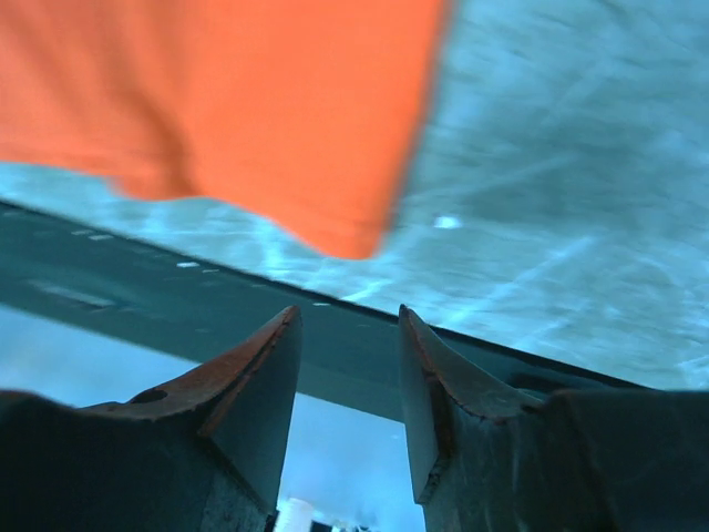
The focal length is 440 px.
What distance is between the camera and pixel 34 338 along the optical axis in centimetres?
36.8

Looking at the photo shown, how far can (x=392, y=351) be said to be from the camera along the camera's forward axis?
0.261 metres

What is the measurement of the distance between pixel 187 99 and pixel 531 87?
12.0cm

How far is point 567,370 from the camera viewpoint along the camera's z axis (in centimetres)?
23.9

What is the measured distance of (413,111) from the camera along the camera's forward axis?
148 mm

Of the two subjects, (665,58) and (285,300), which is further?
(285,300)

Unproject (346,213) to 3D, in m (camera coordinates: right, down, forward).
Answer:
(-0.007, -0.021, 0.183)

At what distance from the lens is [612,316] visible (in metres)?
0.201

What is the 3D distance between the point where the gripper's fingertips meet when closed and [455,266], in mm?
72

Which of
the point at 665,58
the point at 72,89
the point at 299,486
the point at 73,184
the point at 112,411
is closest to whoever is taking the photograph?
the point at 112,411

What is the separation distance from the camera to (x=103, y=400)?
1.502 feet

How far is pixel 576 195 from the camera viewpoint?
16.0 cm

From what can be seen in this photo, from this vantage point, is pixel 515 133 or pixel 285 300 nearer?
pixel 515 133

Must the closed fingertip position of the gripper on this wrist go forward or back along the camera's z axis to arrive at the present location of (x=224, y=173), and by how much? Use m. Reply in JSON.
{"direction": "forward", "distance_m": 0.033}

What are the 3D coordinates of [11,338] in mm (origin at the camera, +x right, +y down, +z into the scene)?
(-311, 66, 381)

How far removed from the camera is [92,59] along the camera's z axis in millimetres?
157

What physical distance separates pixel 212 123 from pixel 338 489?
1.510 ft

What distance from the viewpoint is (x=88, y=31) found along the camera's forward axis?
150 mm

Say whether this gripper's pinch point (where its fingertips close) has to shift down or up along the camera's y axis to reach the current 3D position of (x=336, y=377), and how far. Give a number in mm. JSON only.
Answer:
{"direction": "down", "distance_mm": 59}

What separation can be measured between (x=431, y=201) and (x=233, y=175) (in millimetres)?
83

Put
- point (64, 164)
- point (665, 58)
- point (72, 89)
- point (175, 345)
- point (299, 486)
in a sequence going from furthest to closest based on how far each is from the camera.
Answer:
point (299, 486) > point (175, 345) > point (64, 164) > point (72, 89) > point (665, 58)

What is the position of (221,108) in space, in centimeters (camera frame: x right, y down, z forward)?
(-5.3, -5.8, 16.1)

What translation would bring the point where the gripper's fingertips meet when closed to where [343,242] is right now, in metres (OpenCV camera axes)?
(-0.003, -0.028, 0.045)

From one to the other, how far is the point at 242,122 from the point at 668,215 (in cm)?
16.1

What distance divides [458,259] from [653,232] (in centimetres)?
7.6

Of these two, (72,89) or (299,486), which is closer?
(72,89)

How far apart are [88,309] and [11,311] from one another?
0.306 feet
